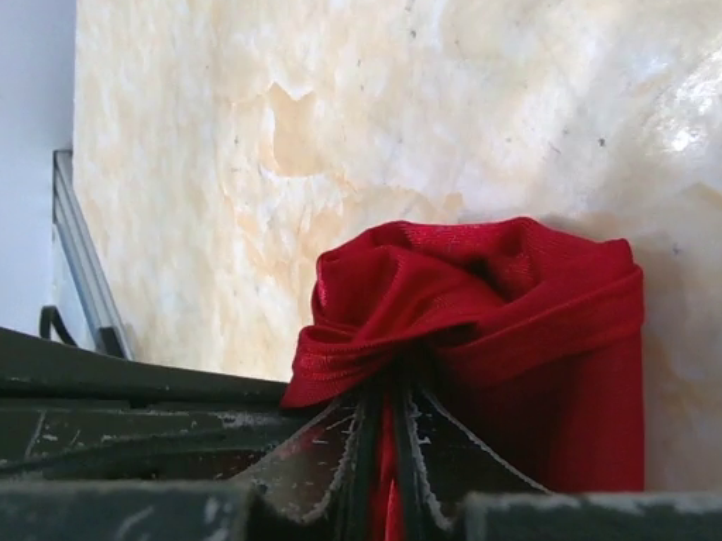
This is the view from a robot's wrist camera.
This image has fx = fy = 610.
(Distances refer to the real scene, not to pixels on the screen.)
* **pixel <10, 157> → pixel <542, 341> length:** 58.6 cm
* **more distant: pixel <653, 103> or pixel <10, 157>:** pixel <10, 157>
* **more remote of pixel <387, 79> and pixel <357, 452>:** pixel <387, 79>
